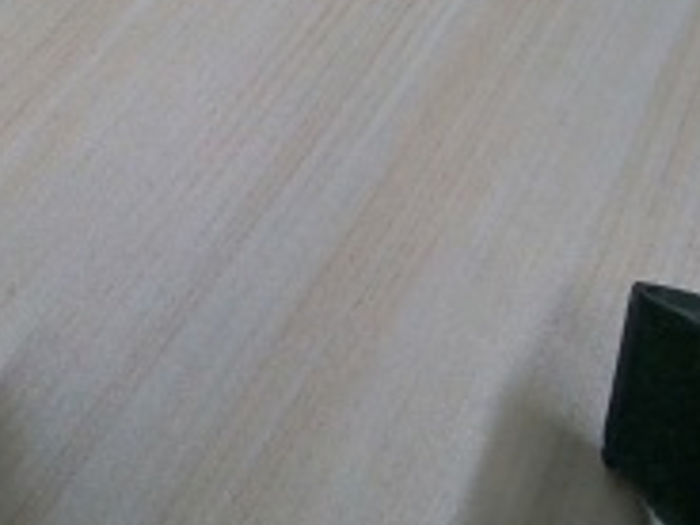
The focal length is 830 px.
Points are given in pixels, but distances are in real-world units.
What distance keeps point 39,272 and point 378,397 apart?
0.163 ft

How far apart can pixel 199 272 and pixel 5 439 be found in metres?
0.04

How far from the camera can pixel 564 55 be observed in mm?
144

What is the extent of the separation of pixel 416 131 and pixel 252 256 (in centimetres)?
3.4

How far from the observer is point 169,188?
0.12 metres

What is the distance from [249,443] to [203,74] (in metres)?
0.06

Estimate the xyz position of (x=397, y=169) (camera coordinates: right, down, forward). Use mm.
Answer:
(7, -14, 128)

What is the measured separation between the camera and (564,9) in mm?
149

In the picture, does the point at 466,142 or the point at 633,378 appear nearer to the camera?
the point at 633,378

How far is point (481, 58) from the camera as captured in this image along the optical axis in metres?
0.14

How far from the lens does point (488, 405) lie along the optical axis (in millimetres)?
112

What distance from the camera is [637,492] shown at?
0.361 ft

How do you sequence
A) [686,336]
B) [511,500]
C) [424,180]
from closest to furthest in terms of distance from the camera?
[686,336] → [511,500] → [424,180]

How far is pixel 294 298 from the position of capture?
115 millimetres

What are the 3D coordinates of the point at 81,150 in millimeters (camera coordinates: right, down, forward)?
(-41, -17, 122)

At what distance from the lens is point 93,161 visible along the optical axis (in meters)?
0.12

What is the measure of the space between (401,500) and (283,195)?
0.05 meters

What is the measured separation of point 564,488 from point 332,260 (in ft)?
0.14

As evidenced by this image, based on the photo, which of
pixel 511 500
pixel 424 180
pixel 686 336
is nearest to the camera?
pixel 686 336

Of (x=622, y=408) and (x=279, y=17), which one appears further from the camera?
(x=279, y=17)

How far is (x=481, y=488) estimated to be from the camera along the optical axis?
10.7cm

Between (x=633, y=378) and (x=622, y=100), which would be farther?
(x=622, y=100)

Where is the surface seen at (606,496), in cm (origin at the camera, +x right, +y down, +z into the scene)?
(3.1, 2.9, 10.9)
